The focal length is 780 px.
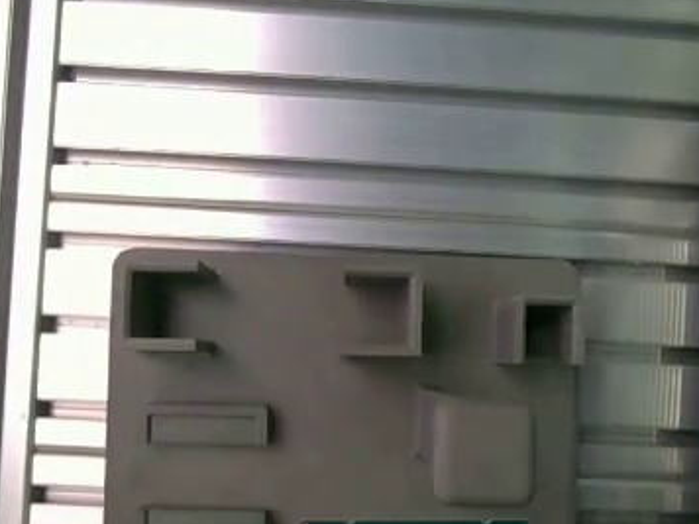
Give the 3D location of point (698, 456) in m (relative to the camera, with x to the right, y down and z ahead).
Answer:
(0.168, 0.093, 0.364)

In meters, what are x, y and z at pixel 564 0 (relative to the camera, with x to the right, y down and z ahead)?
(0.105, -0.127, 0.388)

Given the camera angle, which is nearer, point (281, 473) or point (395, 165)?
point (281, 473)

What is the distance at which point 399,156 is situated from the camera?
379 mm

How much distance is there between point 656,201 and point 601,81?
0.210ft

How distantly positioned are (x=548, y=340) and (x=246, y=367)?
0.140 meters

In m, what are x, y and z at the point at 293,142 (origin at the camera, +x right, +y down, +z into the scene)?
(-0.027, -0.057, 0.380)

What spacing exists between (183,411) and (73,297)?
0.258 feet

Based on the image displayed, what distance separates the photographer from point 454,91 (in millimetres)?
383

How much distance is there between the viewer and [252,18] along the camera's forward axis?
0.387 meters

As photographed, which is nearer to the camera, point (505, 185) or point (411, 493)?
point (411, 493)

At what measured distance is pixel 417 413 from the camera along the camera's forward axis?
357 mm

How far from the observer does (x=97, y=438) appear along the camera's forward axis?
1.189 ft

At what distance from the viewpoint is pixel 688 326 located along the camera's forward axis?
14.59 inches

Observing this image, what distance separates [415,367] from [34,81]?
22.6 centimetres

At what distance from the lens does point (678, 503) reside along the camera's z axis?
36.1 centimetres

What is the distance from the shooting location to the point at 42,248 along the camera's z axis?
14.73 inches

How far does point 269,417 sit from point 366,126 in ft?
0.476

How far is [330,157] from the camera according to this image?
1.243 ft

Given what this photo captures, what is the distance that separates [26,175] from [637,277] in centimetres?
29.6

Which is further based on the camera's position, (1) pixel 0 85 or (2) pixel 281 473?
(1) pixel 0 85
